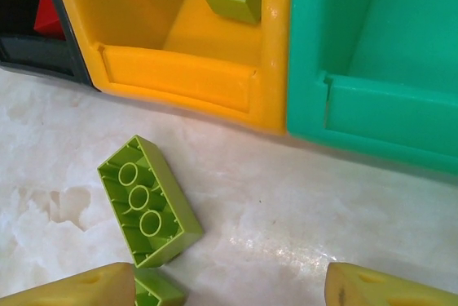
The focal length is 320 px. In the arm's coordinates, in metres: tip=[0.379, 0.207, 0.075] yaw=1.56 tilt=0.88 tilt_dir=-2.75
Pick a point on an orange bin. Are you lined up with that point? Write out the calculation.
Orange bin: at (179, 77)
Going straight down, the gripper lands at: (287, 275)
Offset right in the picture ≈ -0.034 m
Offset up in the picture ≈ 0.089 m
Picture right, in the arm's axes = (cos(yaw), sin(yaw)) = (cos(1.56), sin(1.56)) = (0.011, 1.000)
Picture up, in the arm's axes = (-sin(yaw), cos(yaw)) = (-1.000, 0.011)
Move = offset right × picture right + offset up × picture up = -0.034 × (0.011, 1.000) + 0.089 × (-1.000, 0.011) = (-0.089, -0.033) m
Goal = tip + move = (0.379, 0.207) + (-0.089, -0.033) = (0.290, 0.174) m
Distance to move = √((-0.089)² + (-0.033)²) = 0.095 m
Lined up (within 0.02 m)? 0.095 ≥ 0.02, so no
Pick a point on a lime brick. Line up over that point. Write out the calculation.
Lime brick: at (148, 201)
Going straight down, the gripper lands at: (287, 275)
Offset right in the picture ≈ -0.063 m
Offset up in the picture ≈ 0.035 m
Picture right, in the arm's axes = (cos(yaw), sin(yaw)) = (cos(1.56), sin(1.56)) = (0.011, 1.000)
Picture up, in the arm's axes = (-sin(yaw), cos(yaw)) = (-1.000, 0.011)
Move = offset right × picture right + offset up × picture up = -0.063 × (0.011, 1.000) + 0.035 × (-1.000, 0.011) = (-0.036, -0.063) m
Goal = tip + move = (0.379, 0.207) + (-0.036, -0.063) = (0.343, 0.144) m
Distance to move = √((-0.036)² + (-0.063)²) = 0.073 m
Lined up to begin with (within 0.02 m)? 0.073 ≥ 0.02, so no
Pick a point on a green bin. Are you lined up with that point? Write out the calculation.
Green bin: at (374, 48)
Going straight down, the gripper lands at: (287, 275)
Offset right in the picture ≈ 0.053 m
Offset up in the picture ≈ 0.104 m
Picture right, in the arm's axes = (cos(yaw), sin(yaw)) = (cos(1.56), sin(1.56)) = (0.011, 1.000)
Picture up, in the arm's axes = (-sin(yaw), cos(yaw)) = (-1.000, 0.011)
Move = offset right × picture right + offset up × picture up = 0.053 × (0.011, 1.000) + 0.104 × (-1.000, 0.011) = (-0.103, 0.054) m
Goal = tip + move = (0.379, 0.207) + (-0.103, 0.054) = (0.276, 0.261) m
Distance to move = √((-0.103)² + 0.054²) = 0.116 m
Lined up (within 0.02 m)? 0.116 ≥ 0.02, so no
